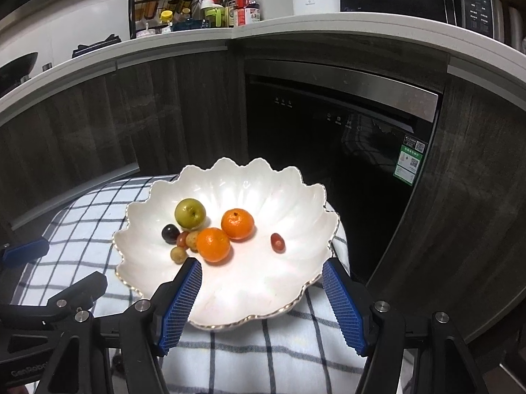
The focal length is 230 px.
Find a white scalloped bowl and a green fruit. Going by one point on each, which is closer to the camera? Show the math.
White scalloped bowl: pixel (259, 283), depth ≈ 25.8 cm
Green fruit: pixel (190, 212), depth ≈ 31.3 cm
Comparison: 25.8 < 31.3
Closer: white scalloped bowl
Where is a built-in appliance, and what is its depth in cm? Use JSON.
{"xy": [357, 132], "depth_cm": 41.8}
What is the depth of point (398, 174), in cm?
36.9
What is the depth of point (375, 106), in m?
0.36
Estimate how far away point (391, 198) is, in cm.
40.2
